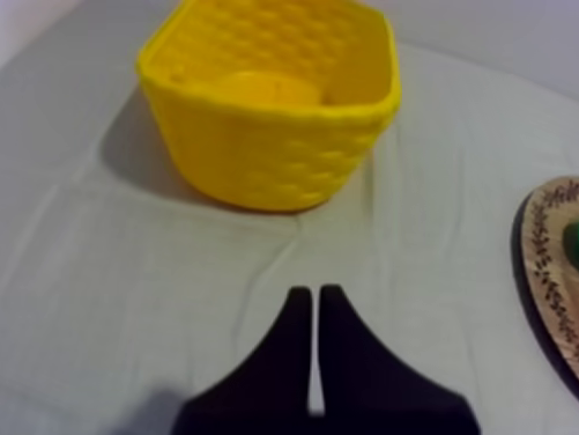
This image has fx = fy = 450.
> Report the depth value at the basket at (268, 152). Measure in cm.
Around 29 centimeters
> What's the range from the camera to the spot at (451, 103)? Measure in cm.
Around 52 centimeters
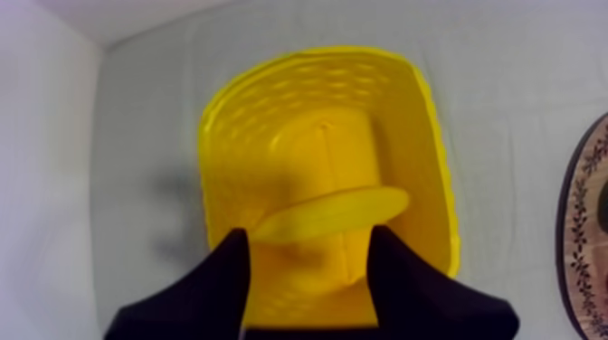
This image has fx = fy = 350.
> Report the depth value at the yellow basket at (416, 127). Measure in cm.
Around 26 centimeters
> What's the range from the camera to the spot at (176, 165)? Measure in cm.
Around 41 centimeters
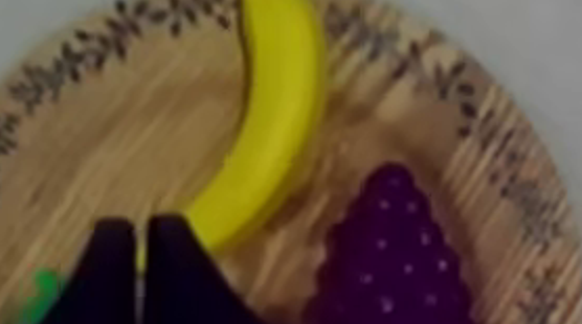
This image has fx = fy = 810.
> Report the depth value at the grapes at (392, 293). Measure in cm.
Around 34 centimeters
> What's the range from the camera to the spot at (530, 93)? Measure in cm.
Around 40 centimeters
